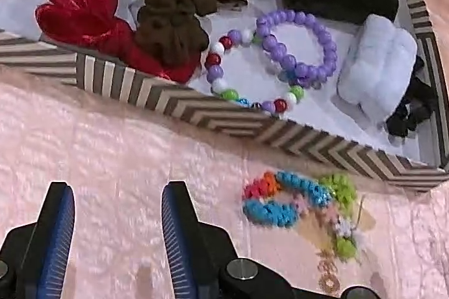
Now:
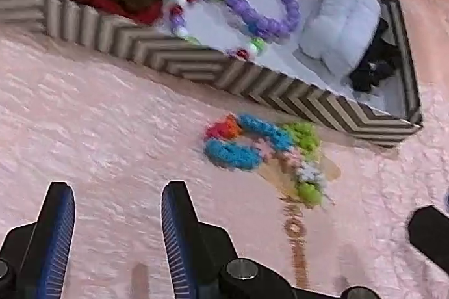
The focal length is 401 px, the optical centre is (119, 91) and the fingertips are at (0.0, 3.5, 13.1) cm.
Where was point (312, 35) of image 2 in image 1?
[351, 82]
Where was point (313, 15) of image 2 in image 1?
[351, 58]
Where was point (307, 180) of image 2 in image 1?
[343, 235]
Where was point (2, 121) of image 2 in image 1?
[37, 186]
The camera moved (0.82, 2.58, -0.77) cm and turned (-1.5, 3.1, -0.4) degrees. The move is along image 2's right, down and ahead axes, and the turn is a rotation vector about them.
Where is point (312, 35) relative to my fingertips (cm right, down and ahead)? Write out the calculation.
Same point in image 1: (351, 82)
Lens distortion: too large to triangulate
Depth ≈ 23.9 cm
Right of the camera ≈ 12.6 cm
Down from the camera ≈ -3.6 cm
From the fingertips = (right, down, depth) - fingertips = (12.6, -3.6, 23.9) - (0.0, 3.5, 13.1) = (12.6, -7.1, 10.8) cm
Would the fingertips close on that exact spot? no
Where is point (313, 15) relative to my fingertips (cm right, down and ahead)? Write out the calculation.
Same point in image 1: (351, 58)
Lens distortion: too large to triangulate
Depth ≈ 25.3 cm
Right of the camera ≈ 13.5 cm
Down from the camera ≈ -5.2 cm
From the fingertips = (right, down, depth) - fingertips = (13.5, -5.2, 25.3) - (0.0, 3.5, 13.1) = (13.5, -8.7, 12.2) cm
Would the fingertips close on that exact spot? no
